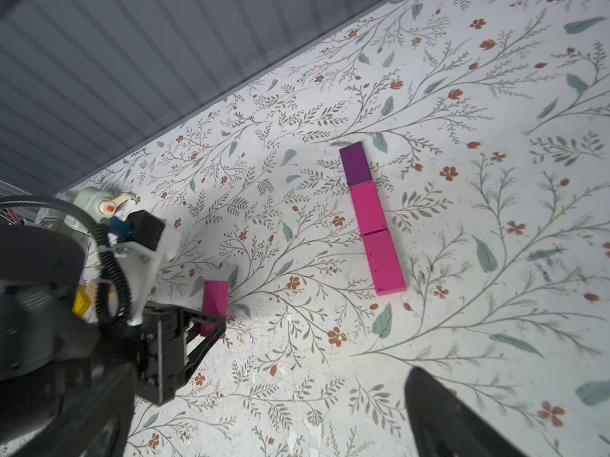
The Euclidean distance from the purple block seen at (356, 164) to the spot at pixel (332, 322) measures 182mm.
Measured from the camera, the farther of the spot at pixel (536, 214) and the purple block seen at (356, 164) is the purple block seen at (356, 164).
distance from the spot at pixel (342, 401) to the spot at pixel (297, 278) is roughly 129mm
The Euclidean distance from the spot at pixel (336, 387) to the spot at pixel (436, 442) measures 213mm.
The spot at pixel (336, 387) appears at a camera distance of 280mm.
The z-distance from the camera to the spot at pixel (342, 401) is 273mm.
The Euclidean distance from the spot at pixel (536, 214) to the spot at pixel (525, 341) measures 110mm.
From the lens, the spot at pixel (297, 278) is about 339mm away.
